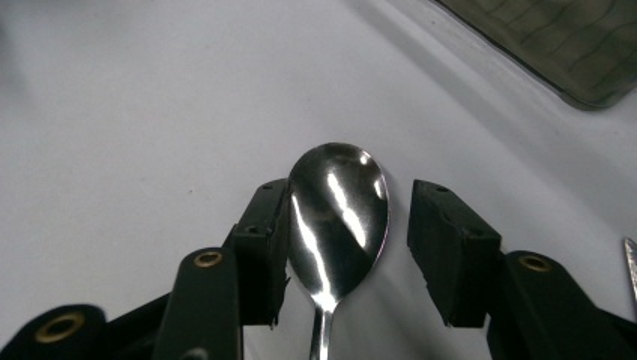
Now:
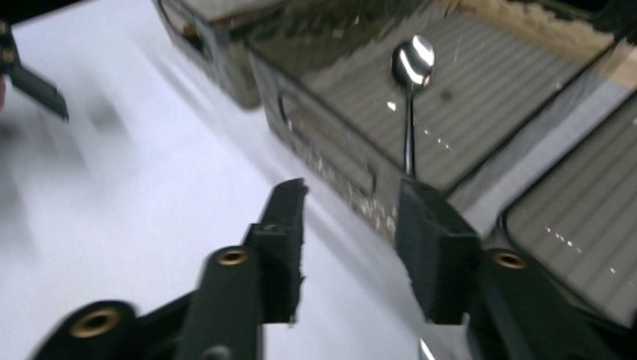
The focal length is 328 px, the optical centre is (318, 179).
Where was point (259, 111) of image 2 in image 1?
out of view
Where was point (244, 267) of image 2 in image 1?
on the gripper
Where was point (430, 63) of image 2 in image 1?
out of view
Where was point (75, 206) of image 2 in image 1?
[75, 50]
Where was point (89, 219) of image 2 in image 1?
[94, 66]
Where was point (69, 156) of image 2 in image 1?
out of view
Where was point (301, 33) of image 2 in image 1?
out of view
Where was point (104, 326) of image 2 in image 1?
on the gripper
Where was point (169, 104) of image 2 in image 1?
out of view
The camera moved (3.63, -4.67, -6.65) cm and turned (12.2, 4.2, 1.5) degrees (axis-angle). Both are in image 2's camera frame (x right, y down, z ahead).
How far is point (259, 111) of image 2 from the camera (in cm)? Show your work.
Same point in image 1: out of view, so can't triangulate
Depth by eye ~ 27.2 cm
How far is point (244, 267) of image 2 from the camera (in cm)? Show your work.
Same point in image 1: it moves with the camera, so can't triangulate
Depth by eye ~ 6.4 cm
